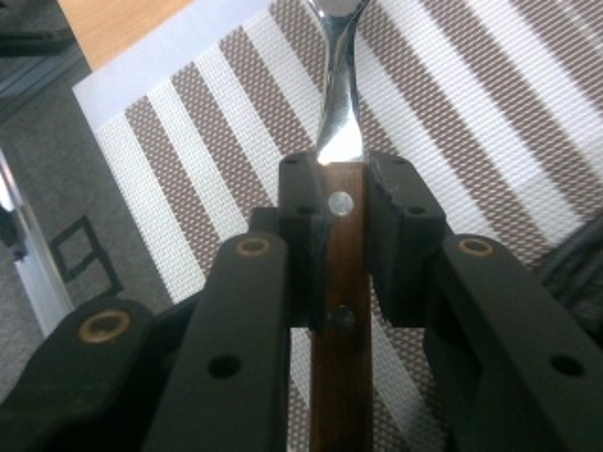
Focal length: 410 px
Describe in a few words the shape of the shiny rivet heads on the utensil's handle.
Round, like small discs

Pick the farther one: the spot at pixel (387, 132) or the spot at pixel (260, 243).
The spot at pixel (387, 132)

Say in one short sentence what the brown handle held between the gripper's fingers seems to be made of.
The handle seems to be made of wood.

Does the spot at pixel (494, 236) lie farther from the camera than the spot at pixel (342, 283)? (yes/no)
Yes

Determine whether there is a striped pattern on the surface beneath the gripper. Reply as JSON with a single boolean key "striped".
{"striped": true}

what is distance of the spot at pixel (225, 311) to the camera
0.063 meters

